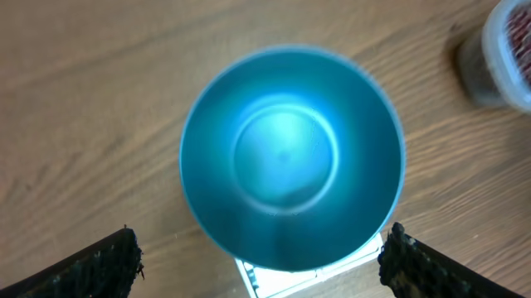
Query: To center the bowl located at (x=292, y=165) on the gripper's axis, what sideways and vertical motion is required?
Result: right: 26 mm, then down: 57 mm
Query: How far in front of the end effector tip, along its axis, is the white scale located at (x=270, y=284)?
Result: 121 mm
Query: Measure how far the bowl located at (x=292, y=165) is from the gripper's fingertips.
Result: 172 mm
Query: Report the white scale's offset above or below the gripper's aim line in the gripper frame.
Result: down: 180 mm
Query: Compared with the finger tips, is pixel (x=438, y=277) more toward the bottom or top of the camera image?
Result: bottom
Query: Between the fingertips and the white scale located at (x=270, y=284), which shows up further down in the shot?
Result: the white scale located at (x=270, y=284)
